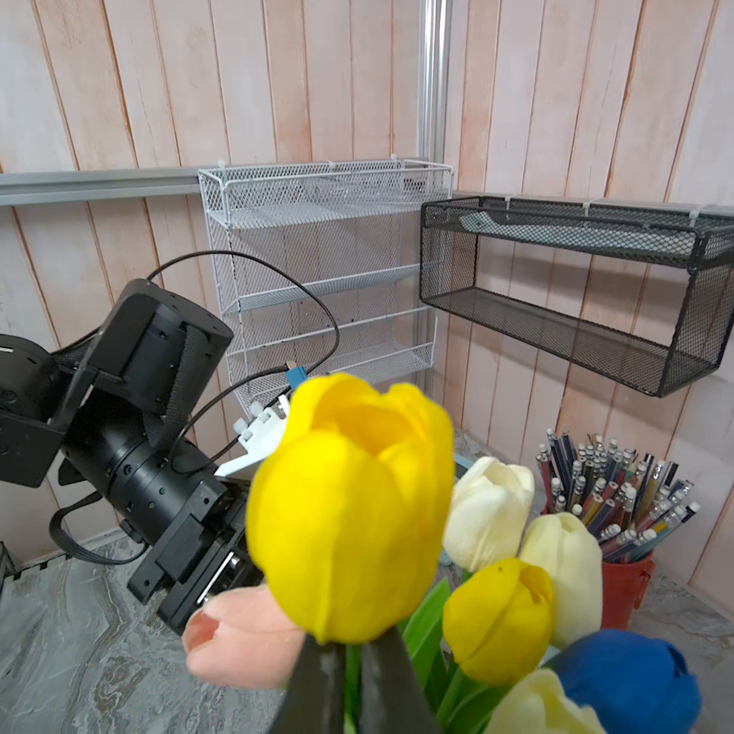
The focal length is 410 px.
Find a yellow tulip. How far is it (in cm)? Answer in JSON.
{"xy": [536, 709], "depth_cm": 10.6}
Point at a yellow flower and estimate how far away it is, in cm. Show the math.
Location: (499, 610)
Opposite edges: (450, 647), (553, 599)
Span in the image = √((553 − 450)² + (647 − 599)²) = 114 px
True span ≈ 3.9 cm
Distance from the camera = focal length × true span / span in the image = 410 × 3.9 / 114 = 14.0 cm
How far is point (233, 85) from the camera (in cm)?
55.5
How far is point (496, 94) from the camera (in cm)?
58.5
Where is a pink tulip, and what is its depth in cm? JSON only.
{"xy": [242, 640], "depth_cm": 14.7}
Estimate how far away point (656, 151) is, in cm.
44.2
